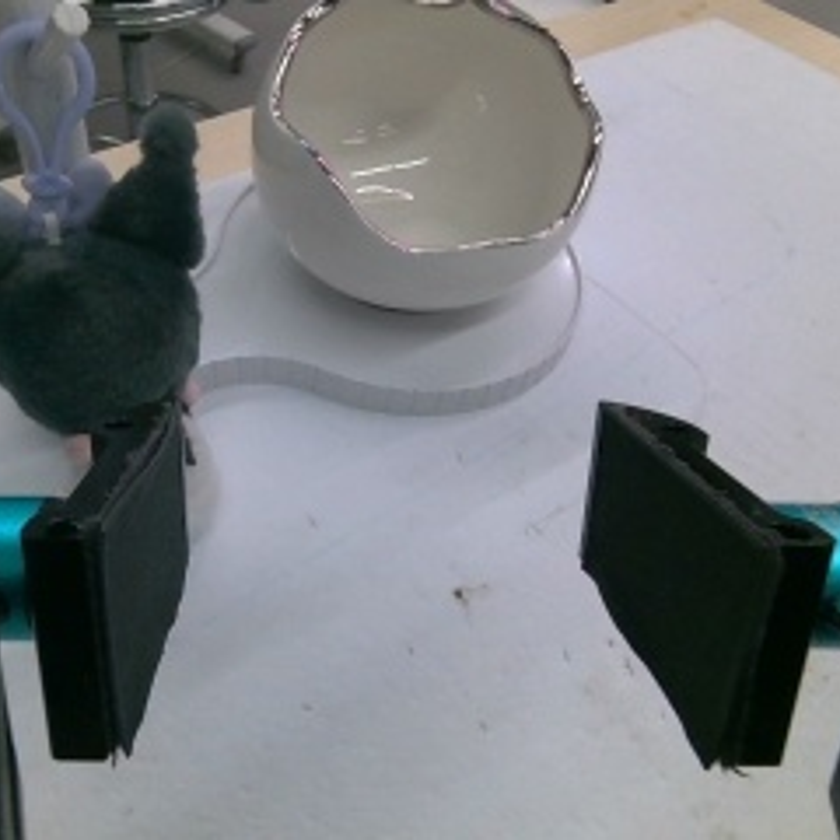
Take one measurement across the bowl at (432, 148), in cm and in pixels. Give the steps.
Actual size ≈ 12.9 cm
Opposite edges: (253, 155), (600, 155)
Size in pixels = 600 − 253 = 347 px
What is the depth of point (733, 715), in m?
0.074
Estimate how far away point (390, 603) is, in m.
0.255
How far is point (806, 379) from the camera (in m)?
0.336
